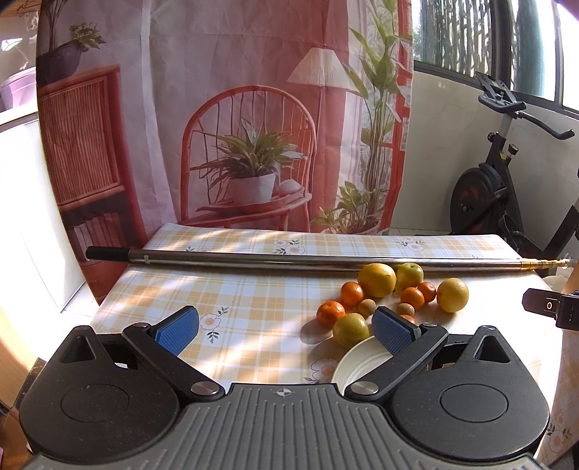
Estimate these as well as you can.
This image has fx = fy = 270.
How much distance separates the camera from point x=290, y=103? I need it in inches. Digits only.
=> 26.6
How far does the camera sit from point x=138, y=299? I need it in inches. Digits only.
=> 15.7
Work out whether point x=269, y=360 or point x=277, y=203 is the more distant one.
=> point x=277, y=203
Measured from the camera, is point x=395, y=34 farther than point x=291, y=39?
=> Yes.
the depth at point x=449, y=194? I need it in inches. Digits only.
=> 56.6
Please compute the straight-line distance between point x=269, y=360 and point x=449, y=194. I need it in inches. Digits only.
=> 63.0
